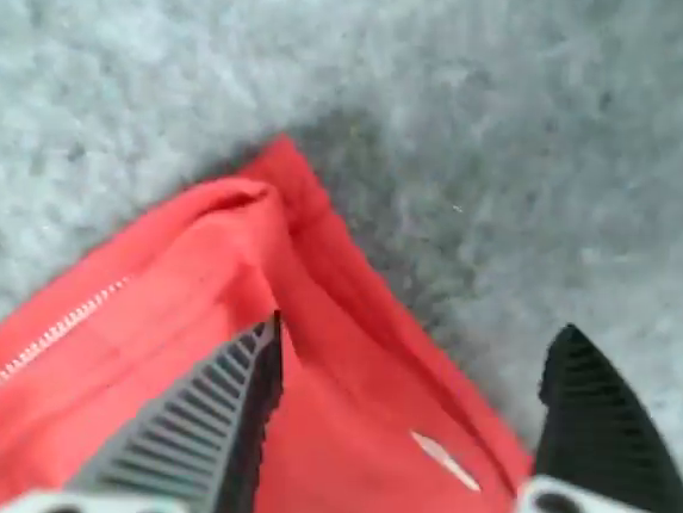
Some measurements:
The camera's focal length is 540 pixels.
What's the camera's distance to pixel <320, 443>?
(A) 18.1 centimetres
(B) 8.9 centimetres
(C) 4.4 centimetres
(A) 18.1 centimetres

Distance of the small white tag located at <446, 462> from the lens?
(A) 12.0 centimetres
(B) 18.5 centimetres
(B) 18.5 centimetres

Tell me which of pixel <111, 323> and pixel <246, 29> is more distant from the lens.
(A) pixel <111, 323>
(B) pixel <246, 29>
(A) pixel <111, 323>

